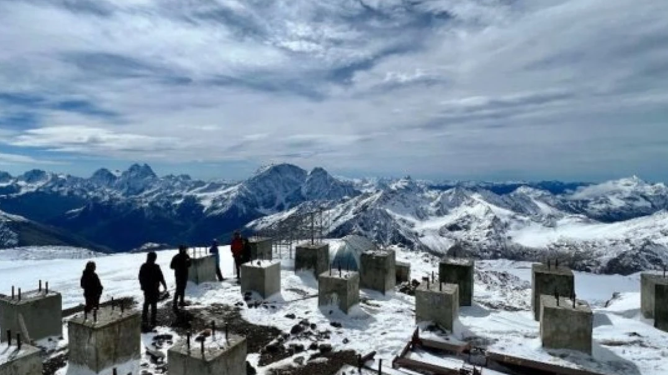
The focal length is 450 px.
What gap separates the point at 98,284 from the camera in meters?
11.8

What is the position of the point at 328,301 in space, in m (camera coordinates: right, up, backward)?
(-0.17, -3.56, -13.80)

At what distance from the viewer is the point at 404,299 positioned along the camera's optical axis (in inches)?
634

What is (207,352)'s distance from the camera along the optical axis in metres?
8.05

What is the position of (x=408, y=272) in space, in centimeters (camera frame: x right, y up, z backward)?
(331, -381, -1987)

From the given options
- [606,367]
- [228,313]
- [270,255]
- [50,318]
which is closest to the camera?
[606,367]

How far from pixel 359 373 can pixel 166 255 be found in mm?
28115

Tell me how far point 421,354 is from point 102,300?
1240 centimetres

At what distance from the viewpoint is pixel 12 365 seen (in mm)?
7918

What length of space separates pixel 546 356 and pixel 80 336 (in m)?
10.4

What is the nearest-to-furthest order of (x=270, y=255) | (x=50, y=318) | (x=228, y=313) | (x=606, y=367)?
(x=606, y=367) < (x=50, y=318) < (x=228, y=313) < (x=270, y=255)

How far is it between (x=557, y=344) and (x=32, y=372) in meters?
11.1

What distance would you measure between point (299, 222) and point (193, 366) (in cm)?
5795

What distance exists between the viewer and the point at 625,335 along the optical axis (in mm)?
11705

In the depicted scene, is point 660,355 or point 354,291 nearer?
point 660,355

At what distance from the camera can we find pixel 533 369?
9.02 metres

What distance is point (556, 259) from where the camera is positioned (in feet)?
50.8

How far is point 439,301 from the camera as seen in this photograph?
11.9 m

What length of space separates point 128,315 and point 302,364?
4.10 meters

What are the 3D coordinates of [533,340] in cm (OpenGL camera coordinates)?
(494, -383, -1114)

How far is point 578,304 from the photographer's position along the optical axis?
1114 cm

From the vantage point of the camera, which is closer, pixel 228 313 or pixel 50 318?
pixel 50 318

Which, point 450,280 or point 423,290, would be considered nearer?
point 423,290
